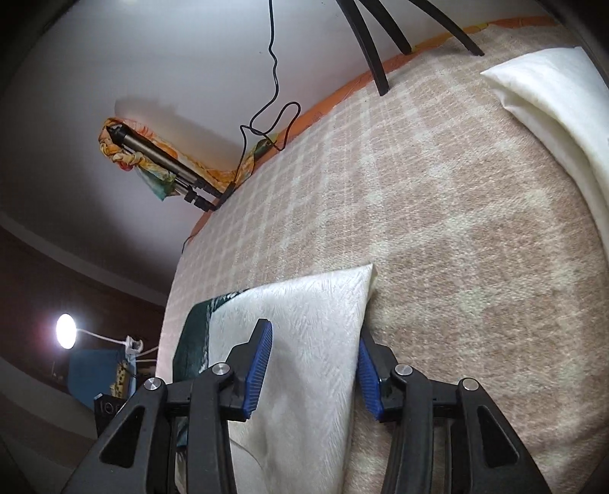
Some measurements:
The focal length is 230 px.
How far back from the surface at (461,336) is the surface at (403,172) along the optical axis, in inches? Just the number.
2.1
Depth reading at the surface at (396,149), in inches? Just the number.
5.5
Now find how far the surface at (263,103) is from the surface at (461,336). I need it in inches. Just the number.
16.6
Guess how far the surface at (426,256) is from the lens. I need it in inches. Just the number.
3.9
